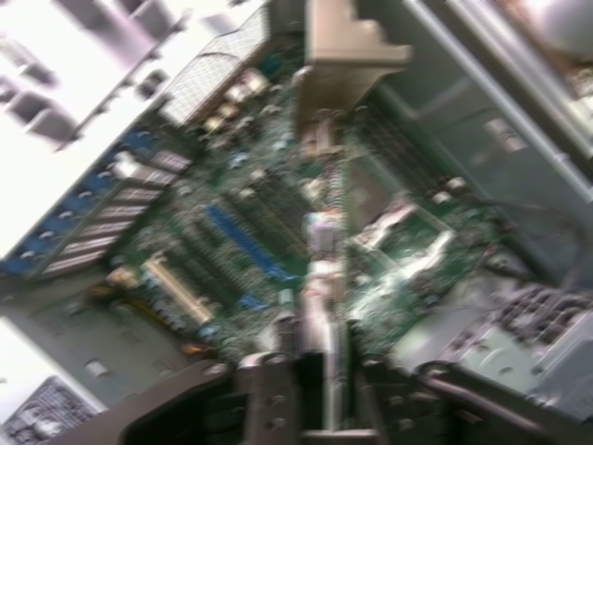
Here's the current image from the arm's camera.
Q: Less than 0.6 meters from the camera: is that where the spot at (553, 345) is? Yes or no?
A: Yes.
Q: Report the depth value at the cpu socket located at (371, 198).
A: 0.377 meters.
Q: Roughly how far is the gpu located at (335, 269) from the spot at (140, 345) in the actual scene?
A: 0.260 meters.
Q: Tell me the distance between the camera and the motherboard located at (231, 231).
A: 0.368 meters.
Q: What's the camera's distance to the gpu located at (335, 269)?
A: 0.136 meters.
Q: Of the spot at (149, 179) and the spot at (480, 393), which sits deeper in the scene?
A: The spot at (149, 179).
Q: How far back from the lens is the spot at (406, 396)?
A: 0.087 meters.
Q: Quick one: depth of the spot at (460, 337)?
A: 0.403 meters.
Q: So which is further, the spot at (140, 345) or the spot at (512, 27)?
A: The spot at (512, 27).
